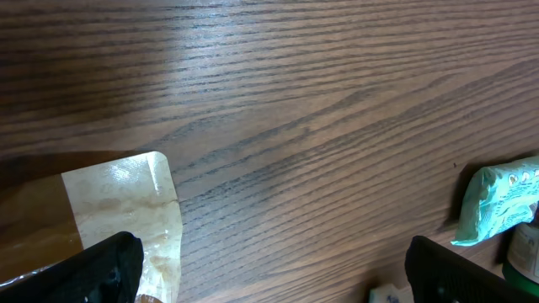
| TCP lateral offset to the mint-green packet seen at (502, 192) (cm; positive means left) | -19 |
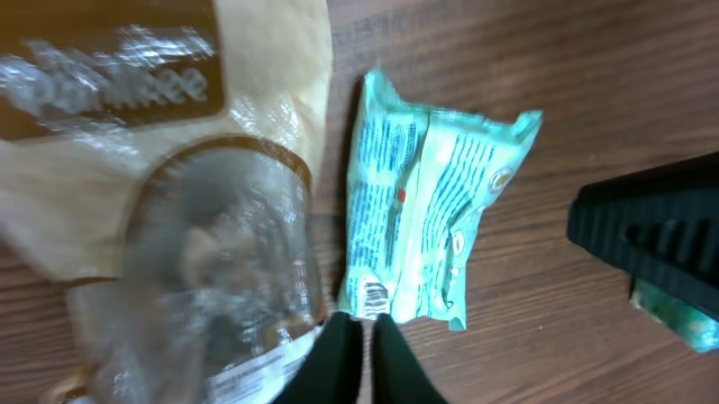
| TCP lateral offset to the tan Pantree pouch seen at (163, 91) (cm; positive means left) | +7 |
